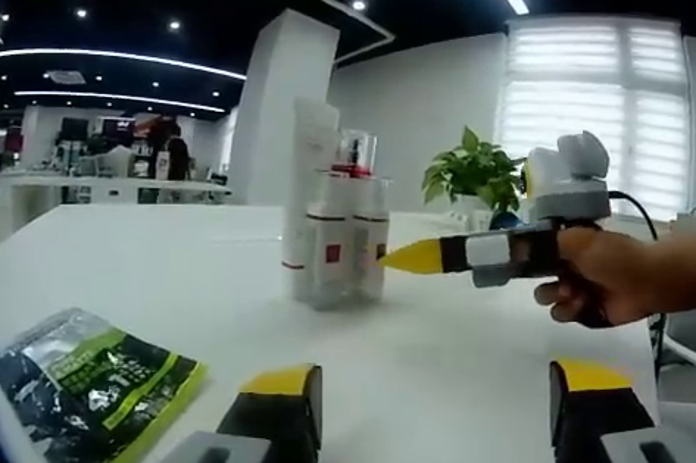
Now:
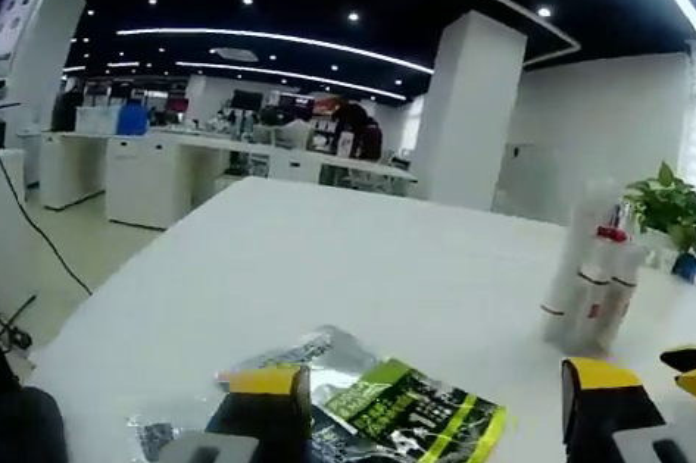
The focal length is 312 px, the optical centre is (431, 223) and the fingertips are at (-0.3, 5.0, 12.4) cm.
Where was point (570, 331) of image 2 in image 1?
[312, 283]
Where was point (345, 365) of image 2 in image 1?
[75, 337]
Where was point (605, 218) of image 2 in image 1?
[340, 154]
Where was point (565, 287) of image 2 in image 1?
[299, 235]
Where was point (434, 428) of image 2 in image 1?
[128, 386]
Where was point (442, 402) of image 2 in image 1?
[146, 363]
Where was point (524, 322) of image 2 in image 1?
[276, 288]
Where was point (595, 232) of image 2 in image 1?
[325, 168]
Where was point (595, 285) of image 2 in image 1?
[323, 223]
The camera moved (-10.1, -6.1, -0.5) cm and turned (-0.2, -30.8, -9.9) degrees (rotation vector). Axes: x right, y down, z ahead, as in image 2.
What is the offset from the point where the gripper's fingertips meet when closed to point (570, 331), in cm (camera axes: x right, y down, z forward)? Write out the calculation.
In image 1: (312, 283)
Lens distortion: too large to triangulate
Depth ≈ 27.3 cm
Right of the camera ≈ 13.7 cm
Down from the camera ≈ 10.7 cm
From the fingertips = (right, down, depth) - fingertips = (13.7, 10.7, 27.3) - (-0.3, 5.0, 12.4) = (14.0, 5.7, 14.9) cm
Between the fingers? no
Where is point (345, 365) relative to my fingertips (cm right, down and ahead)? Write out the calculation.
In image 1: (75, 337)
Lens distortion: large, but it has little effect on this depth
With the camera's turn undone = (75, 337) rotated by (0.2, 30.8, 9.9) degrees = (321, 269)
Parallax in y = 269 - 365 = -96 px
Pixels from centre = 269 - 223 = 46 px
Depth = (focal length * move down - pixels from centre * move ahead) / parallax = (312 * (-6.1) - 46 * (-0.5)) / (-96) = (-1903.2 - (-23)) / (-96) = -1880.2 / (-96) = 19.6 cm
Right of the camera ≈ -6.0 cm
Down from the camera ≈ 9.9 cm
From the fingertips = (right, down, depth) - fingertips = (-6.0, 9.9, 19.6) - (-0.3, 5.0, 12.4) = (-5.7, 4.9, 7.2) cm
Between the fingers? no
